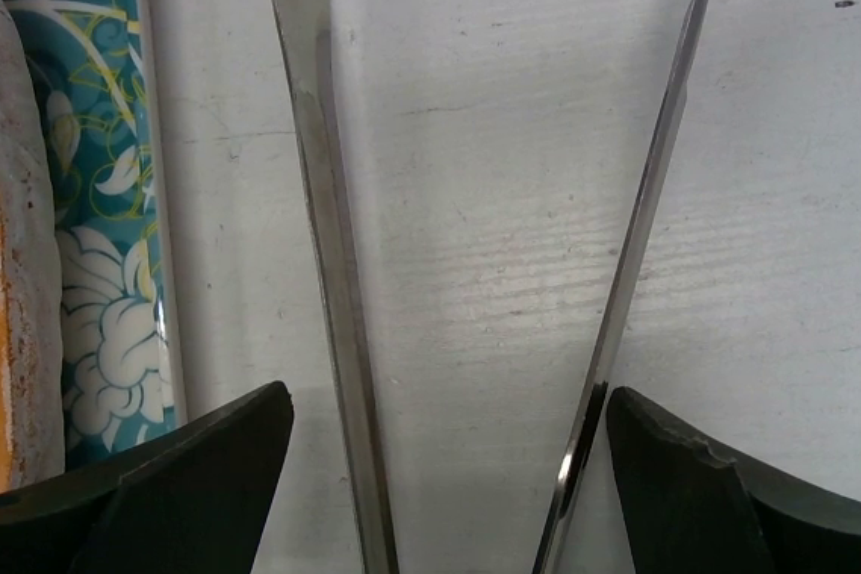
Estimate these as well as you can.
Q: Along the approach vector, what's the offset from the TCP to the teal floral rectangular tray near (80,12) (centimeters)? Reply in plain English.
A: The teal floral rectangular tray lies ahead of the gripper tips, along the gripper axis, by 10.4 cm.
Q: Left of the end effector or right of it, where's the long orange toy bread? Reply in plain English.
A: In the photo, the long orange toy bread is found to the left of the gripper.
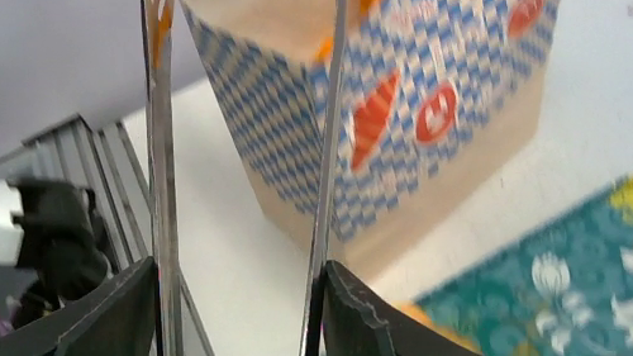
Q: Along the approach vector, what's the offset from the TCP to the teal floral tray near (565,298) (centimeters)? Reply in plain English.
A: The teal floral tray lies ahead of the gripper tips, along the gripper axis, by 13.5 cm.
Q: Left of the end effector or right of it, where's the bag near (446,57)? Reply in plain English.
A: In the photo, the bag near (446,57) is found to the right of the gripper.
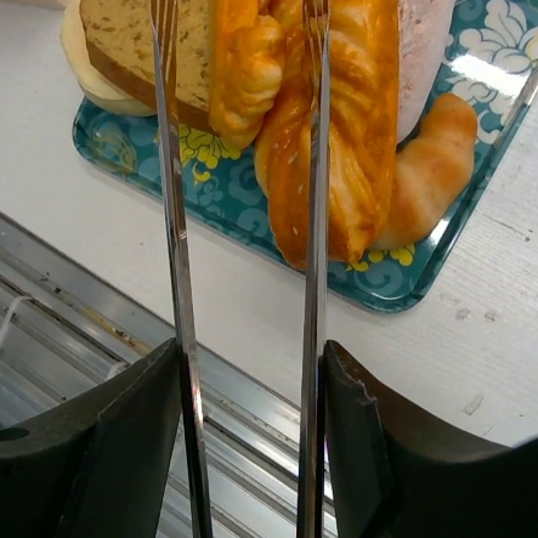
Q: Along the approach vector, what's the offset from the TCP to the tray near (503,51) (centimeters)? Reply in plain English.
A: The tray lies ahead of the gripper tips, along the gripper axis, by 20.0 cm.
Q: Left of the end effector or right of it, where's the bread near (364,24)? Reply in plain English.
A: In the photo, the bread near (364,24) is found to the right of the gripper.
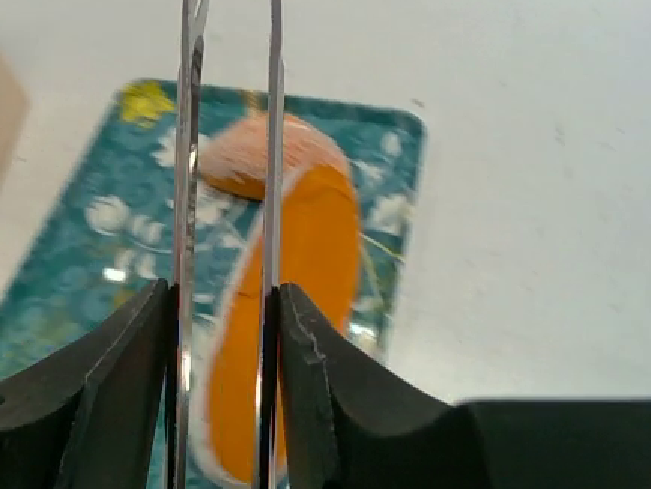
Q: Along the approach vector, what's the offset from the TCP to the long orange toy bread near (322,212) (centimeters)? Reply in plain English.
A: The long orange toy bread near (322,212) lies ahead of the gripper tips, along the gripper axis, by 16.4 cm.
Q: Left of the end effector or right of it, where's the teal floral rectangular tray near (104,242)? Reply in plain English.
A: In the photo, the teal floral rectangular tray is found to the left of the gripper.
